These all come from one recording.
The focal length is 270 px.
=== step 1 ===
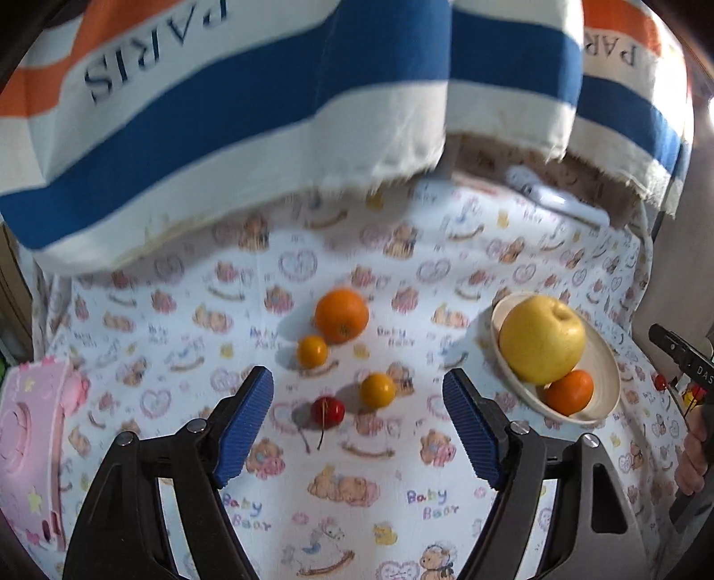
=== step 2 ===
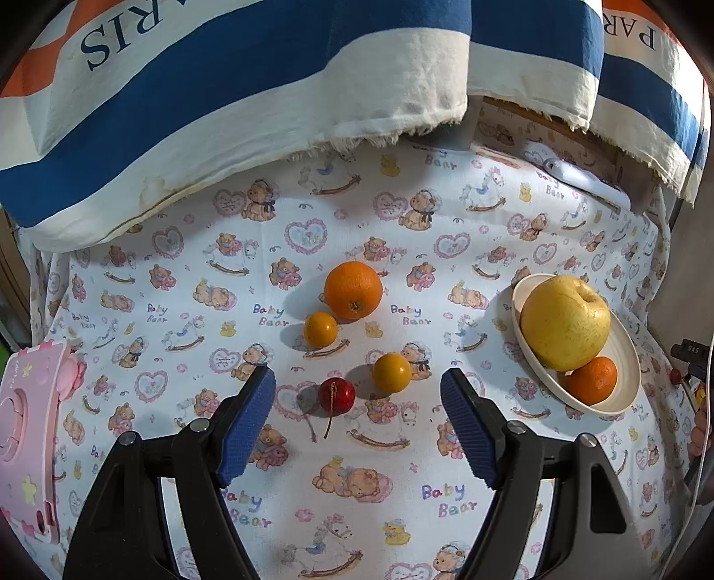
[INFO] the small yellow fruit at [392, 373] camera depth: 0.185 m
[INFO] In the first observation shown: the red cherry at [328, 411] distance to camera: 0.191 m
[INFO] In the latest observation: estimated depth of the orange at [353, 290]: 0.223 m
